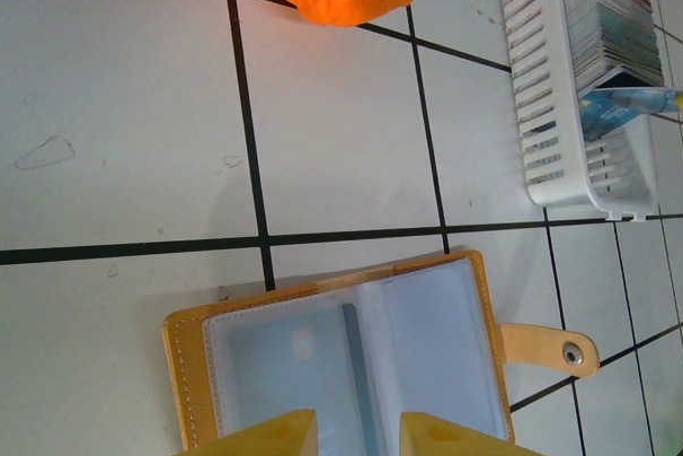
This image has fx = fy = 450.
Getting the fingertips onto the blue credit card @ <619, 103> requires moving 5.8 inches to the right, 1.8 inches up and 7.6 inches forward.
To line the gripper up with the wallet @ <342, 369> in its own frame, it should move 0.2 inches to the left and 1.4 inches down.
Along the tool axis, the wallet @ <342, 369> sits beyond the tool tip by 2.6 inches.
